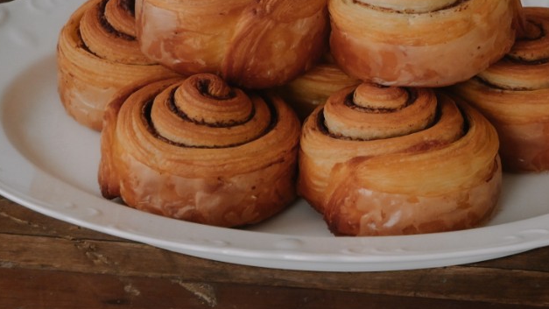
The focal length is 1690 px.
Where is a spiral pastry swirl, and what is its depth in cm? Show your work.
Position in the image: (200, 151)
Endpoints: (102, 143), (297, 162)
Size in the image = sqrt((297 - 102)**2 + (162 - 143)**2) = 196 px
Real size ~ 7.6 cm
Distance = focal length * real size / size in the image = 1690 * 7.6 / 196 = 65.5 cm
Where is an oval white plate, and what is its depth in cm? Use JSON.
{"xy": [539, 210], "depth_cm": 68.2}
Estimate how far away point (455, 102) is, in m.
0.682
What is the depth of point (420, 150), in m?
0.647
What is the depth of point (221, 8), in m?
0.673
